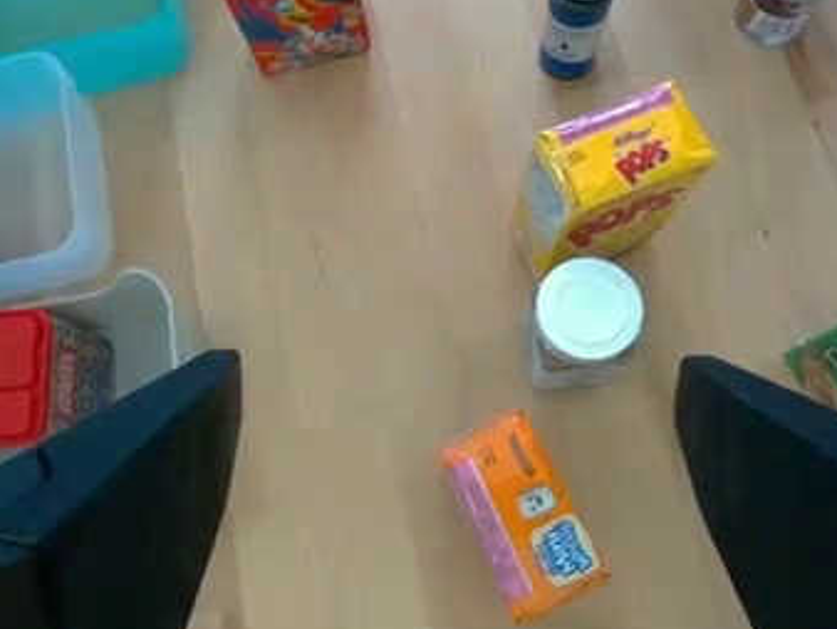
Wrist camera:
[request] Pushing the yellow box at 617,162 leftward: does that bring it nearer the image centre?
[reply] yes
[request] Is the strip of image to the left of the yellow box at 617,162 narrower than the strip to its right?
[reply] no
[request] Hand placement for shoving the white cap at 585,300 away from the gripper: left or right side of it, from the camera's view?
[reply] left
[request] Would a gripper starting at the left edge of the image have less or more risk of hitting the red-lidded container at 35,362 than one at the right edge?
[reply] more
